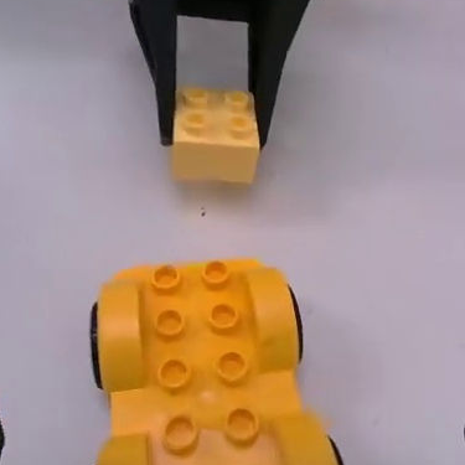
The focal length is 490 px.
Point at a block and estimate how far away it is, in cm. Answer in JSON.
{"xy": [215, 139], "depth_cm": 17.9}
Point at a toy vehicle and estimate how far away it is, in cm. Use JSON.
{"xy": [215, 443], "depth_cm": 12.3}
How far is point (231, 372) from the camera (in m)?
0.135
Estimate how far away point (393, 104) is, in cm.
25.6
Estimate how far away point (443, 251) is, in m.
0.193
